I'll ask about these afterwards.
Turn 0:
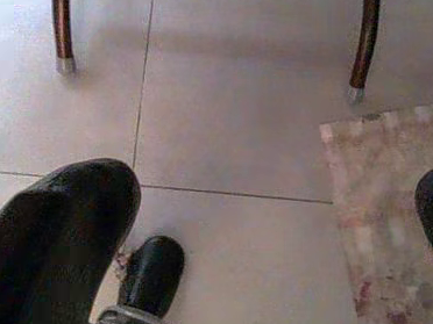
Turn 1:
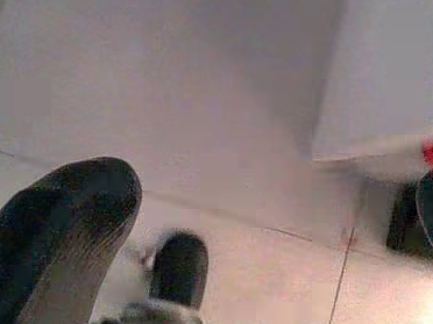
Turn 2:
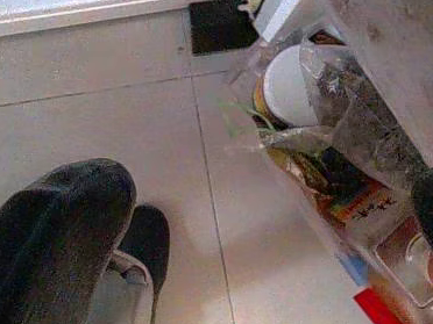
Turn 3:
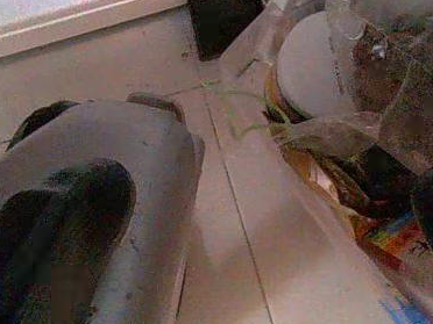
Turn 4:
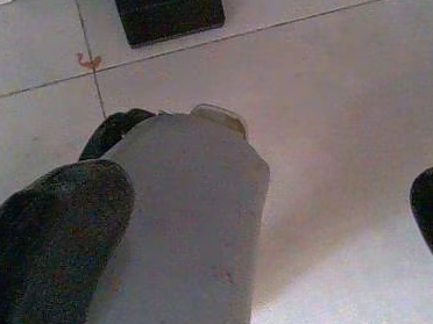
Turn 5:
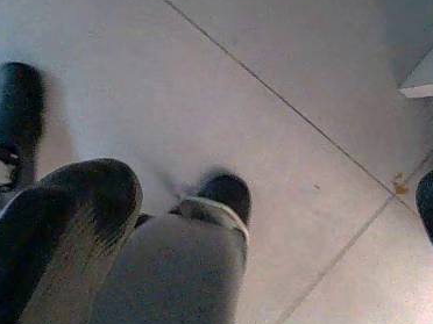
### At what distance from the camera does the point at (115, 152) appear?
Roughly 615 mm.

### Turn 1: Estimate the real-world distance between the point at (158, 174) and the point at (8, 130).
Roughly 221 mm.

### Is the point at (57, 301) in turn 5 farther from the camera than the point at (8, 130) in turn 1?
No.

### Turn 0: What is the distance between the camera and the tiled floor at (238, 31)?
Roughly 646 mm.

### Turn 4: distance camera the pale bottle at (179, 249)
Roughly 118 mm.

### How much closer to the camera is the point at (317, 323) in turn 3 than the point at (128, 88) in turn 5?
89 mm.

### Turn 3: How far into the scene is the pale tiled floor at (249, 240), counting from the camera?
Roughly 515 mm.

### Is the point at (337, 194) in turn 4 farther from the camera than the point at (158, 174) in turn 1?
No.

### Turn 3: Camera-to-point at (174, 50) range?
Roughly 499 mm.

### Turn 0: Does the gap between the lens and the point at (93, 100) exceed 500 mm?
Yes.

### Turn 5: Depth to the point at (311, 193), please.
Roughly 620 mm.

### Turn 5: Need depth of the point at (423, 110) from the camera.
Roughly 594 mm.

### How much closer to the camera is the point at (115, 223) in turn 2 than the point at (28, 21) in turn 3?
321 mm.

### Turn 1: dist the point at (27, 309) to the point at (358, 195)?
Roughly 630 mm.

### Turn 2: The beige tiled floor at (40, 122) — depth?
Roughly 618 mm.

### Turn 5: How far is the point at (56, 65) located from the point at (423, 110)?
Roughly 476 mm.

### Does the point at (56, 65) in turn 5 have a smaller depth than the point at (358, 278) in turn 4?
No.

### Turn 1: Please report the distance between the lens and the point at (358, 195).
Roughly 651 mm.

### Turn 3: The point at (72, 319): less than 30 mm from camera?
No.

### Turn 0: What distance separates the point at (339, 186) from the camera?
Roughly 653 mm.

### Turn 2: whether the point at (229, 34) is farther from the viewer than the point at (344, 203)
Yes.

